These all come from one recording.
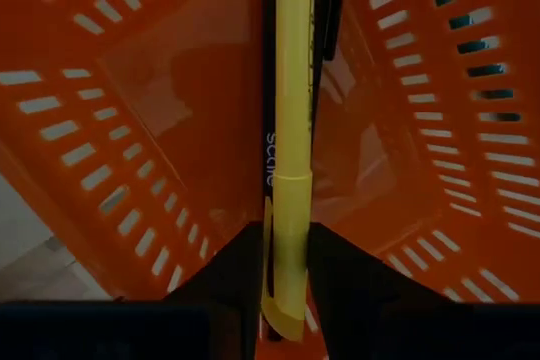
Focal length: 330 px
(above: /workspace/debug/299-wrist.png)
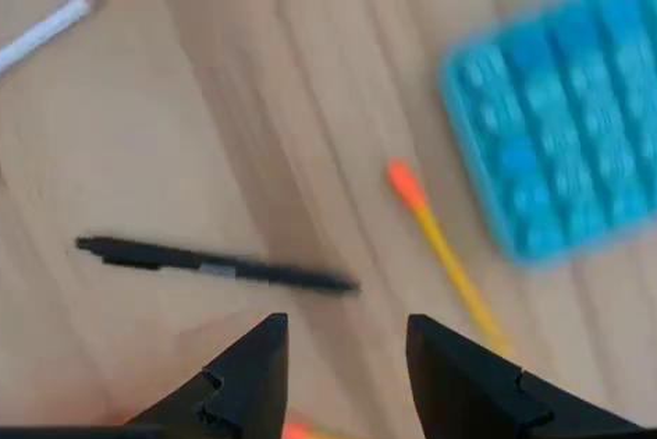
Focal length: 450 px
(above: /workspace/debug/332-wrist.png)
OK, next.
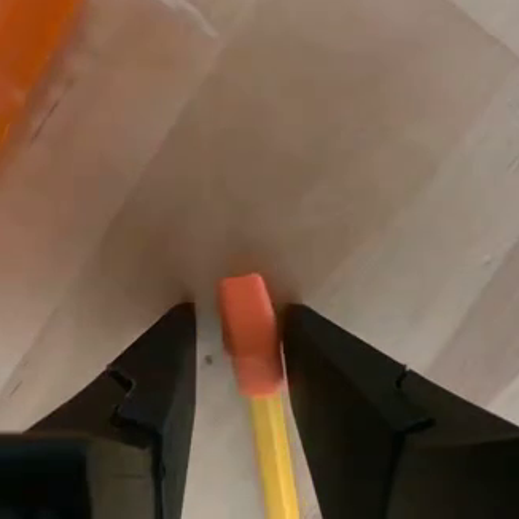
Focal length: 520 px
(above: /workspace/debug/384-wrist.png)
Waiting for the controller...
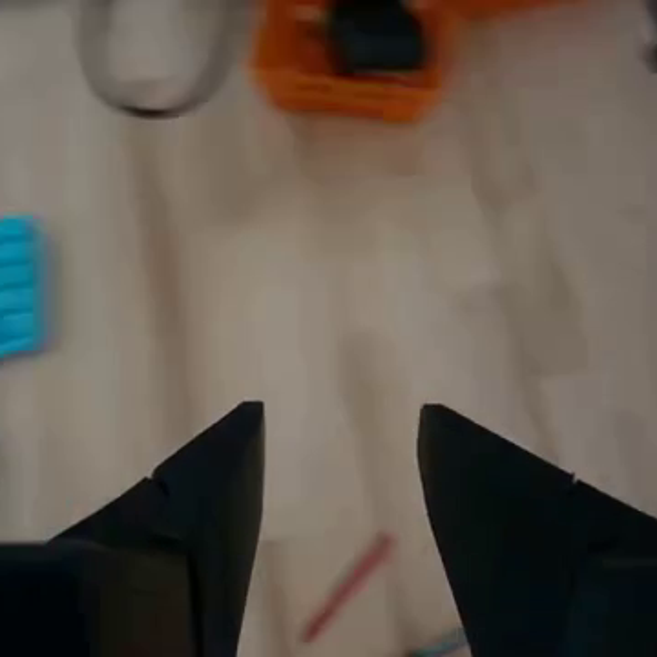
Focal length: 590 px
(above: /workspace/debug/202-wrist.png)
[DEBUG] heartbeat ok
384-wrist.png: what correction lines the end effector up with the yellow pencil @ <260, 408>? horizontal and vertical Right by 0.003 m / down by 0.018 m
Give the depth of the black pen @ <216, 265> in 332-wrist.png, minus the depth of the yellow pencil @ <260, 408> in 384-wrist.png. 0.119 m
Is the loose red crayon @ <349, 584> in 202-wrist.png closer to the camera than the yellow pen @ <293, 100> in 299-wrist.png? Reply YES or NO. NO
